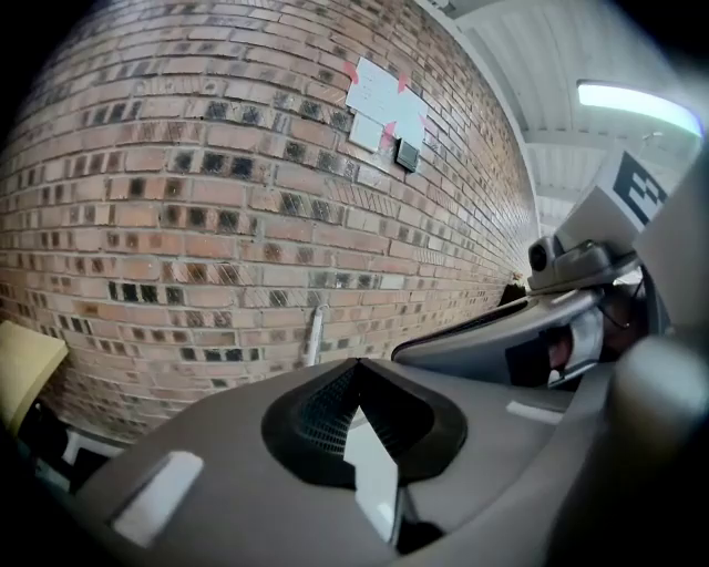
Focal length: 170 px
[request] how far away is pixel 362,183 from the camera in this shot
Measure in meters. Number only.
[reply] 0.425
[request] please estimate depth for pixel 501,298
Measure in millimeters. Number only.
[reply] 1896
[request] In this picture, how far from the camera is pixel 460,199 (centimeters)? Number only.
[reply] 68.1
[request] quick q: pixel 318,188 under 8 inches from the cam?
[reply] No.
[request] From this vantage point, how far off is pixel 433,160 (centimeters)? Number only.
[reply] 52.2
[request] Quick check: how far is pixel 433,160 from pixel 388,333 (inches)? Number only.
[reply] 29.1
